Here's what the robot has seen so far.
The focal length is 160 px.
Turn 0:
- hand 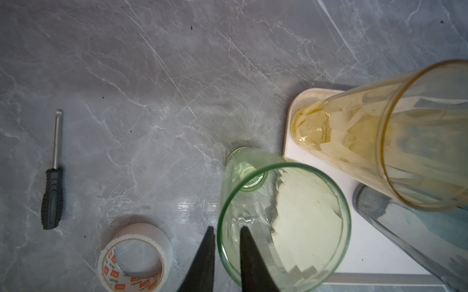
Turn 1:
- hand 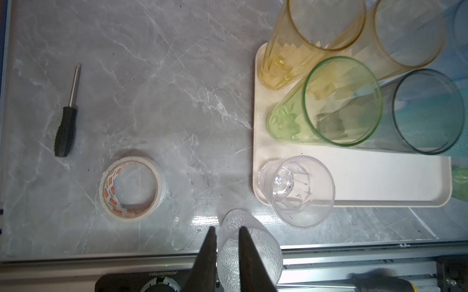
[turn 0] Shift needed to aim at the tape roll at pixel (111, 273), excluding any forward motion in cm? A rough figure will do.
left by 16 / down by 17
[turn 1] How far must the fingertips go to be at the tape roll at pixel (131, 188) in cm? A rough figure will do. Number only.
24
